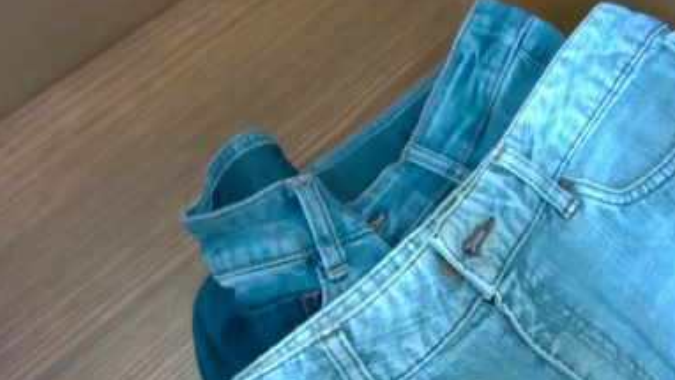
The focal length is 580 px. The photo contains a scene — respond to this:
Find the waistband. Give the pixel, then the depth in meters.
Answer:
(479, 243), 0.269 meters

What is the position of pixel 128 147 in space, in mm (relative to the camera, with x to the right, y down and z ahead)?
(-141, -28, 403)

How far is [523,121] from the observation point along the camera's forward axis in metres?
0.286

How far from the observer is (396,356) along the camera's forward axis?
0.252 m

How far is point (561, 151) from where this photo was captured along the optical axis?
0.941ft

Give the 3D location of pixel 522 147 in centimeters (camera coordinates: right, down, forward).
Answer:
(9.4, -2.1, 28.5)

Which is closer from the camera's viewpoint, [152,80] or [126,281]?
[126,281]

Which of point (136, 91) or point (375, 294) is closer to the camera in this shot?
point (375, 294)

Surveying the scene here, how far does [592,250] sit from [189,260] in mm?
237

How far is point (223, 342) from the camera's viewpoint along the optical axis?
0.323m

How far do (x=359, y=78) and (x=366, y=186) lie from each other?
0.095 meters

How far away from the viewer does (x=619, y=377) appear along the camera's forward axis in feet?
0.839

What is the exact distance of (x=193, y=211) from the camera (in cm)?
29.7

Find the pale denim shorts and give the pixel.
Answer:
(658, 262)

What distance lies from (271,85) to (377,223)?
0.138 m

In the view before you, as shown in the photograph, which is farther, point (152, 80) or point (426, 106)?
point (152, 80)

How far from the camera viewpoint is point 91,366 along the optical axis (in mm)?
342

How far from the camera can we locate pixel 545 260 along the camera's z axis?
276mm

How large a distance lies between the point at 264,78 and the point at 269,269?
0.190 m
